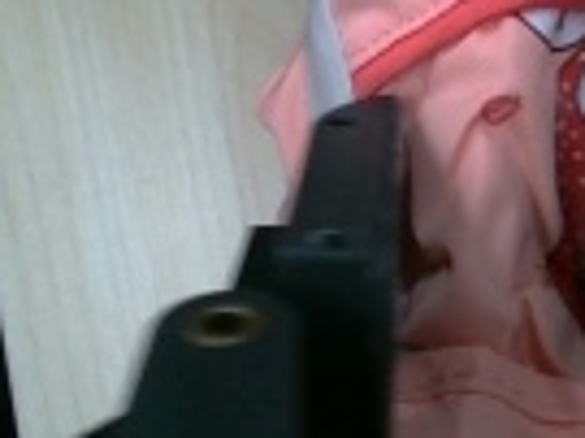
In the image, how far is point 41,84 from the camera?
21.9 cm

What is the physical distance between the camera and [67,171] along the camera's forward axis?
210 millimetres

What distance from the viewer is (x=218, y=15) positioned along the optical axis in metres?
0.211

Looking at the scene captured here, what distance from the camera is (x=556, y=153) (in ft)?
0.364

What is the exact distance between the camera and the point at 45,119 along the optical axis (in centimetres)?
21.6

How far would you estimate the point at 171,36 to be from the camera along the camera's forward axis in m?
0.213

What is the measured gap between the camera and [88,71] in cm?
21.7

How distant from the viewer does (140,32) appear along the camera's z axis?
216 mm

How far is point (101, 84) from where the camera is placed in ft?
0.704
